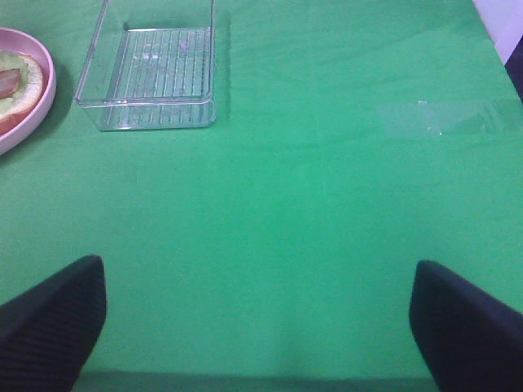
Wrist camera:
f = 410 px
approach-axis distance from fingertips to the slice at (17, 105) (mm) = 327
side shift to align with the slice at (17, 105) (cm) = left by 24.3
